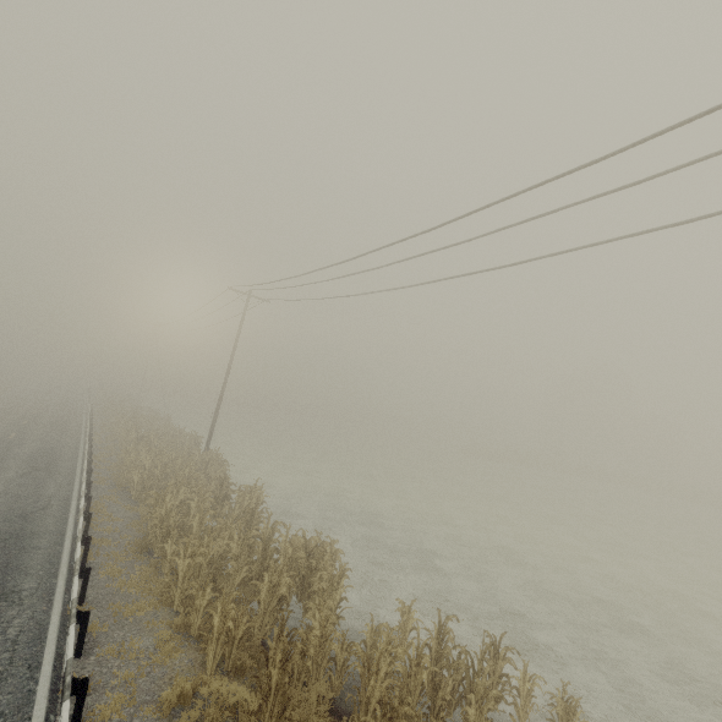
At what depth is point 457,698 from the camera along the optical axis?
844 cm

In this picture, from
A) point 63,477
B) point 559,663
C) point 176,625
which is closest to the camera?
point 176,625

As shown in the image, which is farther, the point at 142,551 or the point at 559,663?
the point at 142,551

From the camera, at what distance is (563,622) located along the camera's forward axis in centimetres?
1359

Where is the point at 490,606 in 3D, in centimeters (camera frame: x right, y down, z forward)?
(460, 876, 1386)

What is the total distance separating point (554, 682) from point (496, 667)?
2.98 m

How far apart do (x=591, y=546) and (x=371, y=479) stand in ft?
54.4

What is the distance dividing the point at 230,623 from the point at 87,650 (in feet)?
10.3

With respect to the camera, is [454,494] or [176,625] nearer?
[176,625]

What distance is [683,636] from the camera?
13947 mm

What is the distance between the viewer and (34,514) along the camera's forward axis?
14134mm

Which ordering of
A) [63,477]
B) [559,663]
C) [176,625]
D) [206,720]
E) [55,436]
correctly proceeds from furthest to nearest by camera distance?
1. [55,436]
2. [63,477]
3. [559,663]
4. [176,625]
5. [206,720]

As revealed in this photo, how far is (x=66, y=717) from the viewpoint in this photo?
5.68 meters

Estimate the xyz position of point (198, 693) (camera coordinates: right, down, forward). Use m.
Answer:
(-3.17, 6.55, 7.74)

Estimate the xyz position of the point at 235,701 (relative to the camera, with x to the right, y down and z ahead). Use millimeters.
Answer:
(-2256, 6176, 7113)

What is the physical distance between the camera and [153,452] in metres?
20.3

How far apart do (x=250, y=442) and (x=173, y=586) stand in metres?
33.7

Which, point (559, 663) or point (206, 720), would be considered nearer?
point (206, 720)

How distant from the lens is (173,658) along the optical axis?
336 inches
